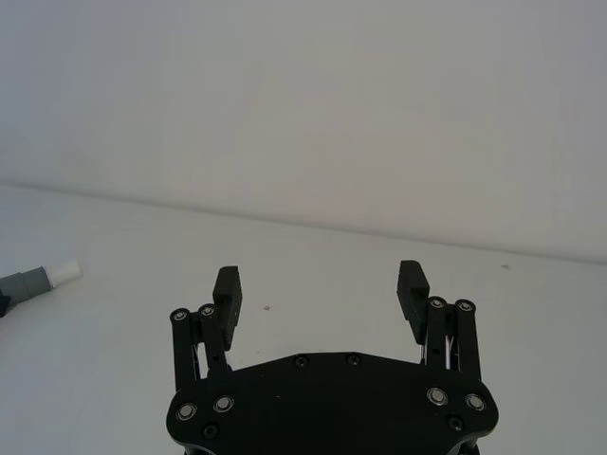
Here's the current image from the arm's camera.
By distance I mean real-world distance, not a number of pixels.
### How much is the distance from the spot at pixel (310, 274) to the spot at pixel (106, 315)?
Straight line: 196 millimeters.

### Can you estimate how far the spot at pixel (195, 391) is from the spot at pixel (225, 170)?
I get 384 millimeters.

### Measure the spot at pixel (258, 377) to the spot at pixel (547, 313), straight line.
My estimate is 342 millimeters.

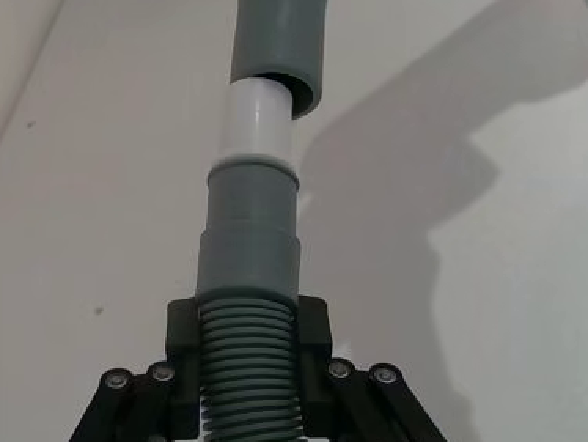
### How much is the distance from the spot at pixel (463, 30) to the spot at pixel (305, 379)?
Straight line: 402 millimeters.

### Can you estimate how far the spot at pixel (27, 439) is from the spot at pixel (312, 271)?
I get 197 millimeters.

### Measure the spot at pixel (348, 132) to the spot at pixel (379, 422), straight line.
My estimate is 328 millimeters.

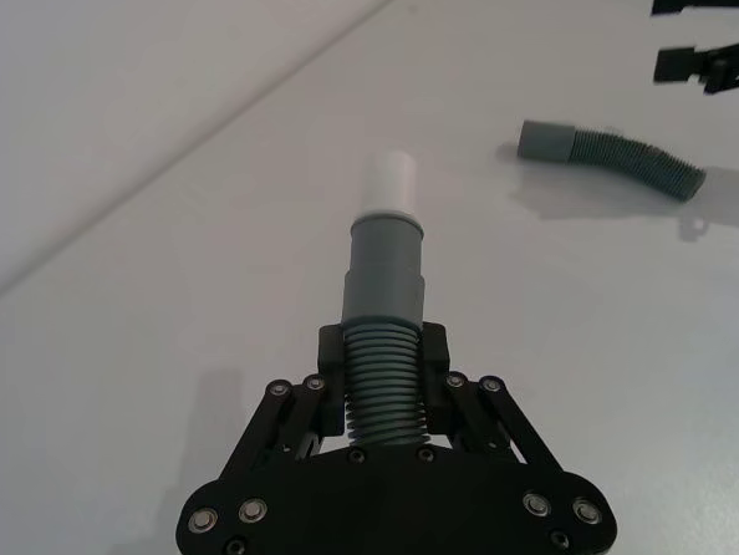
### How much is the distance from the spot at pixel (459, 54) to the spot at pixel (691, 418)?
Straight line: 405 millimeters.

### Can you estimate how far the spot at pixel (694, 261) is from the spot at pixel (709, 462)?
I get 149 millimeters.

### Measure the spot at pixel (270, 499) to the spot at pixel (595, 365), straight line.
My estimate is 253 millimeters.

